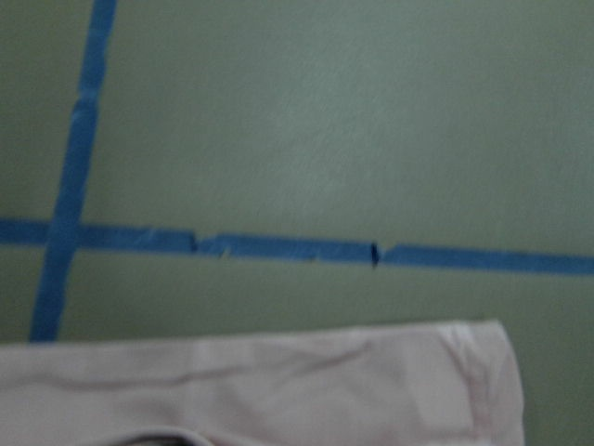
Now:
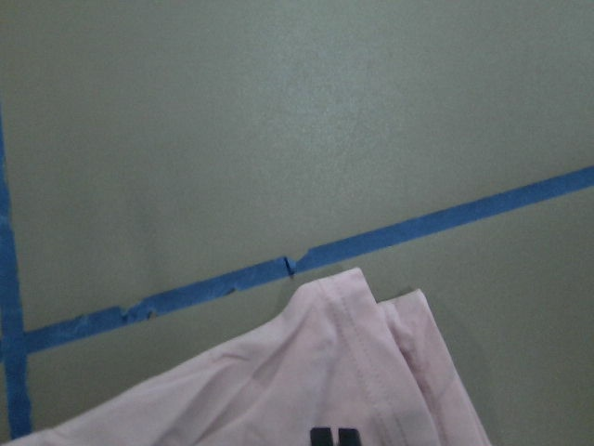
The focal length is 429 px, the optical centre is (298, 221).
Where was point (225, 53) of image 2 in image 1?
[359, 25]
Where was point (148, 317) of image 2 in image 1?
[220, 254]
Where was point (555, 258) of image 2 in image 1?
out of view
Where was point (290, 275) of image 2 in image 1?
[374, 264]
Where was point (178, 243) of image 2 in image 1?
[270, 191]
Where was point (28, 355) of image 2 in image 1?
[77, 248]
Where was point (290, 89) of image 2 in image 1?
[413, 85]
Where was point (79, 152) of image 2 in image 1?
[190, 61]
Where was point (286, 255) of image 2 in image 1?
[374, 241]
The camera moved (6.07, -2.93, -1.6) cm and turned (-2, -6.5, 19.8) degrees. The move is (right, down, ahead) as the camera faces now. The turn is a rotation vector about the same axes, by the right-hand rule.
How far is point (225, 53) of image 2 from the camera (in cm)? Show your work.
In image 1: (359, 25)
Lens distortion: small
Without the rotation = (359, 25) rotated by (2, 6.5, -19.8) degrees = (335, -14)
Parallax in x = 335 - 225 = 110 px
Pixels from centre = 335 - 298 = 37 px
Depth = (focal length × move right - pixels from centre × move ahead) / parallax = (429 × 6.07 - 37 × (-1.6)) / 110 = (2604.03 - (-59.2)) / 110 = 2663.23 / 110 = 24.2 cm
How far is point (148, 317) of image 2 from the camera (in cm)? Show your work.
In image 1: (220, 254)
Lens distortion: small
Without the rotation = (220, 254) rotated by (2, 6.5, -19.8) degrees = (282, 255)
Parallax in x = 282 - 148 = 134 px
Pixels from centre = 282 - 298 = -16 px
Depth = (focal length × move right - pixels from centre × move ahead) / parallax = (429 × 6.07 - (-16) × (-1.6)) / 134 = (2604.03 - 25.6) / 134 = 2578.43 / 134 = 19.2 cm
